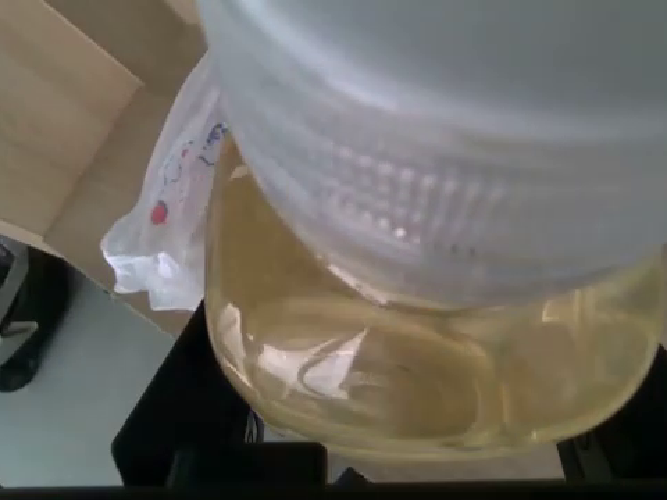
The camera's distance to the spot at (152, 267) comes out to 18.4 in.
The camera's distance to the spot at (45, 427) comes out to 68.2 in.
The camera's distance to the spot at (50, 268) comes out to 72.4 in.
The camera's distance to the spot at (46, 336) comes out to 74.1 in.
The camera's distance to the spot at (25, 217) comes out to 30.5 in.
The camera's distance to the spot at (121, 268) comes out to 18.4 in.
